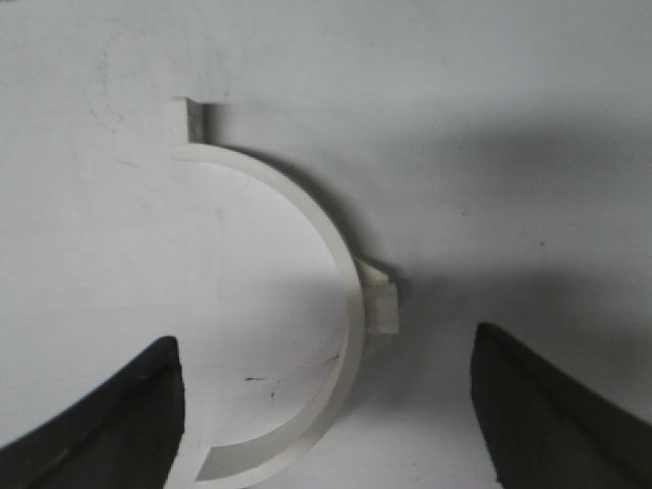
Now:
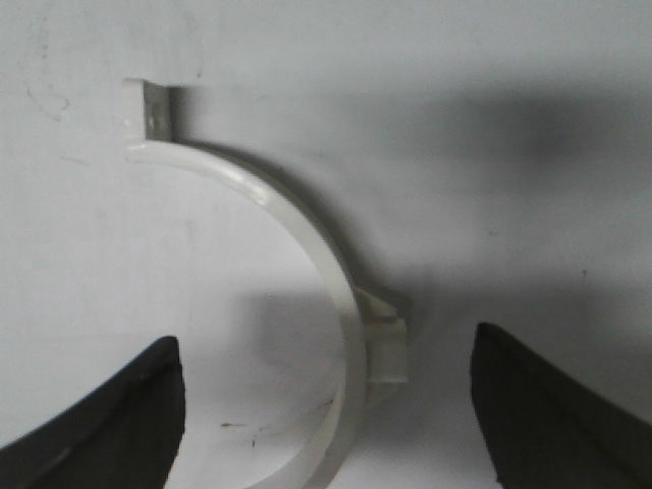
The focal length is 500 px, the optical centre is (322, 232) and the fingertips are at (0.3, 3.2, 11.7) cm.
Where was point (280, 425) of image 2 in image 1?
[295, 378]
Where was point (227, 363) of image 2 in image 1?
[250, 327]
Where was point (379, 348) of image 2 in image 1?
[374, 307]
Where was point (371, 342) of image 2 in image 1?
[368, 303]
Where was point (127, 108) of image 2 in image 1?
[174, 119]
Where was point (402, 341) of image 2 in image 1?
[394, 300]
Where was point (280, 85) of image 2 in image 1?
[292, 100]
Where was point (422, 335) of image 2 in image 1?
[411, 299]
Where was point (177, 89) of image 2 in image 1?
[210, 105]
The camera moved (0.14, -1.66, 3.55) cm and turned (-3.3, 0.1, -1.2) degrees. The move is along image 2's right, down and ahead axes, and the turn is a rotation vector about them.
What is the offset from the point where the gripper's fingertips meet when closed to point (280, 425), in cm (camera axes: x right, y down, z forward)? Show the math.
Same point in image 1: (295, 378)
Lens distortion: small
Without the rotation = (295, 378) rotated by (3.3, -0.1, 1.2) degrees = (292, 347)
Shift in y = 347 - 425 = -78 px
Pixels from centre = 347 - 232 = 115 px
Depth = (focal length * move down - pixels from centre * move ahead) / shift = (500 * (-1.66) - 115 * 3.55) / (-78) = (-830 - 408.25) / (-78) = -1238.25 / (-78) = 15.9 cm
Right of the camera = (x - centre x) * depth / focal length = (280 - 322) * 15.9 / 500 = -1.3 cm
Down from the camera = (y - centre y) * depth / focal length = (425 - 232) * 15.9 / 500 = 6.1 cm
From the fingertips = (right, down, depth) - fingertips = (-1.3, 6.1, 15.9) - (0.3, 3.2, 11.7) = (-1.6, 2.9, 4.2) cm
Between the fingers? no
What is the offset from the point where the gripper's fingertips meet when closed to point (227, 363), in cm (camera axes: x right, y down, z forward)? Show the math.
Same point in image 1: (250, 327)
Lens distortion: small
Without the rotation = (250, 327) rotated by (3.3, -0.1, 1.2) degrees = (248, 296)
Shift in y = 296 - 363 = -67 px
Pixels from centre = 296 - 232 = 64 px
Depth = (focal length * move down - pixels from centre * move ahead) / shift = (500 * (-1.66) - 64 * 3.55) / (-67) = (-830 - 227.2) / (-67) = -1057.2 / (-67) = 15.8 cm
Right of the camera = (x - centre x) * depth / focal length = (227 - 322) * 15.8 / 500 = -3.0 cm
Down from the camera = (y - centre y) * depth / focal length = (363 - 232) * 15.8 / 500 = 4.1 cm
From the fingertips = (right, down, depth) - fingertips = (-3.0, 4.1, 15.8) - (0.3, 3.2, 11.7) = (-3.3, 0.9, 4.1) cm
Between the fingers? no
